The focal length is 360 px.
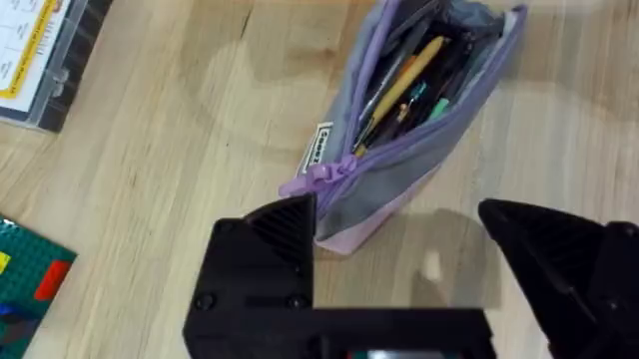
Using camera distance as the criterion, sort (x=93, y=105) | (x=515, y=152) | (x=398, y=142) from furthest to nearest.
(x=93, y=105) > (x=515, y=152) > (x=398, y=142)

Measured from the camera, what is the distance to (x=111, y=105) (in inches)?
13.24

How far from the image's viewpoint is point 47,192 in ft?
1.063

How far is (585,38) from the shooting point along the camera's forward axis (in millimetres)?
322

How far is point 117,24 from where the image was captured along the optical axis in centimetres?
35.2

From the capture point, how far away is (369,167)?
0.215m

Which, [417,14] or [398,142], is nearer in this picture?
[398,142]

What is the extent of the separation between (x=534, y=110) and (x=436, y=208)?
12.2 centimetres

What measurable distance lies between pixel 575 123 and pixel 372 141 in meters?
0.181

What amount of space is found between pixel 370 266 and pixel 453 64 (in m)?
0.177

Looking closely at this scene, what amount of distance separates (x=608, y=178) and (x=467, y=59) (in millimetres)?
152

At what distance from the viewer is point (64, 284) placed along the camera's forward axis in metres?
0.308

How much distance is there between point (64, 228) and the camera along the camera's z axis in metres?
0.317

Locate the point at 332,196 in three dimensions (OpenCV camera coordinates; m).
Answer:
(0.010, 0.008, 0.219)

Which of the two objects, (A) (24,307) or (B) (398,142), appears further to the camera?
(A) (24,307)

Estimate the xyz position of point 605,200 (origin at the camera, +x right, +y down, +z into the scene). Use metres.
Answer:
(0.235, 0.014, 0.296)

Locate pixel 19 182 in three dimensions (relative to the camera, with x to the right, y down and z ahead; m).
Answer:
(-0.268, 0.000, 0.328)

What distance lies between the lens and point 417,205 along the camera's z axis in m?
0.304

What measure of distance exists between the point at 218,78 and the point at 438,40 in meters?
0.195

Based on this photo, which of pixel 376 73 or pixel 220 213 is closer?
pixel 376 73

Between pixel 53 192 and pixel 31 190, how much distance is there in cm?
2.1

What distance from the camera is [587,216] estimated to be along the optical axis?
0.294m

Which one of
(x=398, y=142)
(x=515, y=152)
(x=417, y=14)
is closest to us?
(x=398, y=142)
